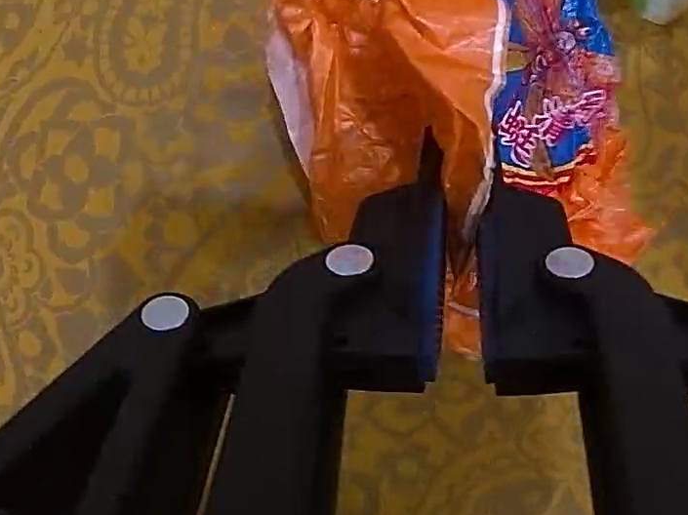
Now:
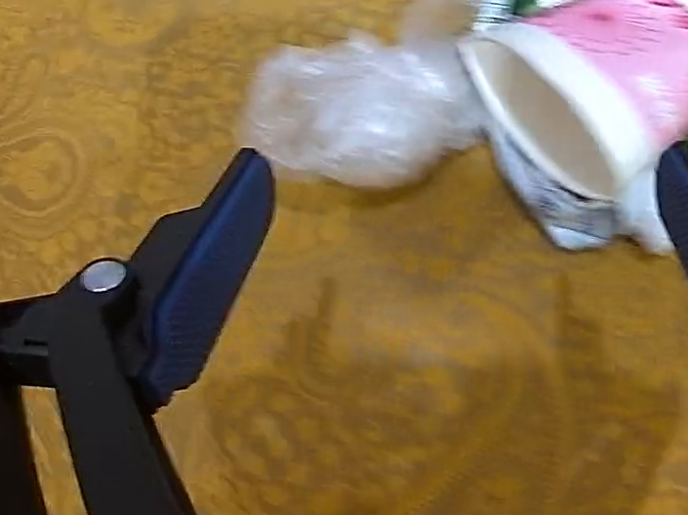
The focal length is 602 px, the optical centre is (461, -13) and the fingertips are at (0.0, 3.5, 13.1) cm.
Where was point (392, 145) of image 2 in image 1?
out of view
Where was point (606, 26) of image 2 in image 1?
out of view
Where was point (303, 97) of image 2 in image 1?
out of view
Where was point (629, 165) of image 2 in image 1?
out of view
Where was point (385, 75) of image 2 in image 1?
out of view
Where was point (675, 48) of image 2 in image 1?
out of view
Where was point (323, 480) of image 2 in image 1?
[125, 210]
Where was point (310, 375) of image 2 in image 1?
[117, 75]
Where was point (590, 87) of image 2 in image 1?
out of view
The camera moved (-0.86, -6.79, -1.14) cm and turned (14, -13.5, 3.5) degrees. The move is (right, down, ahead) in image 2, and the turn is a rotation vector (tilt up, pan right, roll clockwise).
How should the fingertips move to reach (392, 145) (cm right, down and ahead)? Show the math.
Match in image 1: out of view, so can't triangulate
Depth by eye ≈ 20.6 cm
Right of the camera ≈ -2.4 cm
Down from the camera ≈ 5.6 cm
From the fingertips = (right, down, depth) − fingertips = (-2.4, 5.6, 20.6) − (0.0, 3.5, 13.1) = (-2.4, 2.1, 7.5) cm
Is that point where the fingertips would close? no
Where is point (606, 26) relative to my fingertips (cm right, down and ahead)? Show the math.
Match in image 1: out of view, so can't triangulate
Depth by eye ≈ 20.7 cm
Right of the camera = (x − centre x) × depth ÷ focal length = (606 − 461) × 20.7 ÷ 602 = 5.0 cm
Down from the camera = (y − centre y) × depth ÷ focal length = (26 − (-13)) × 20.7 ÷ 602 = 1.3 cm
From the fingertips = (right, down, depth) − fingertips = (5.0, 1.3, 20.7) − (0.0, 3.5, 13.1) = (5.0, -2.2, 7.6) cm
Is that point where the fingertips would close? no
